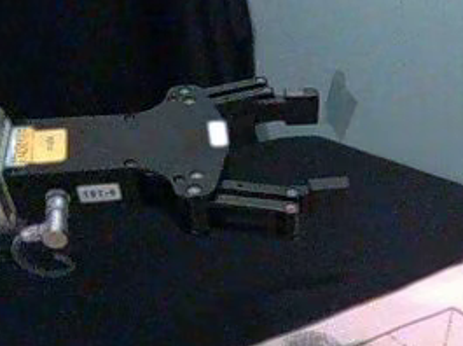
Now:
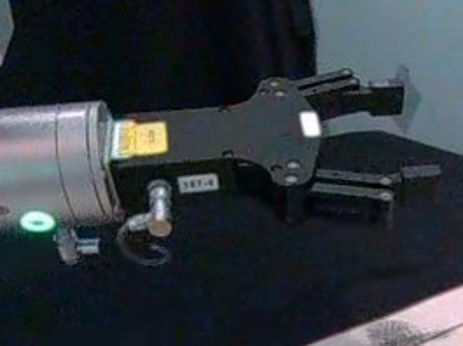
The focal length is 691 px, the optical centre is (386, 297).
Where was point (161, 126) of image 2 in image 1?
[61, 133]
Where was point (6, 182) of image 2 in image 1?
out of view
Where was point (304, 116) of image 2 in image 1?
[212, 125]
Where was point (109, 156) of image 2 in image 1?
[2, 163]
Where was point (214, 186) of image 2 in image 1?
[115, 196]
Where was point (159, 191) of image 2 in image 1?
[56, 201]
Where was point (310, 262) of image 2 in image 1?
[233, 271]
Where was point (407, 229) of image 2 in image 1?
[335, 238]
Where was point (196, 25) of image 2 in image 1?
[129, 25]
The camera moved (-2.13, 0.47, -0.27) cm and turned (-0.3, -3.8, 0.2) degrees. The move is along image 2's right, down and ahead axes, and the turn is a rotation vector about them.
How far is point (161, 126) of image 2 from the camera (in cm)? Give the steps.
Match in image 1: (61, 133)
Lens distortion: small
Corrected for the turn = (61, 133) rotated by (0.3, 3.8, -0.2) degrees = (114, 135)
Parallax in x = 114 − 161 = -47 px
Pixels from centre = 114 − 386 = -272 px
Depth = (focal length × move right − pixels from centre × move ahead) / parallax = (691 × (-2.13) − (-272) × (-0.27)) / (-47) = (-1471.83 − 73.44) / (-47) = -1545.27 / (-47) = 32.9 cm
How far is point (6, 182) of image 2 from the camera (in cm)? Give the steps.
Match in image 1: out of view, so can't triangulate
Depth by eye ≈ 29.5 cm
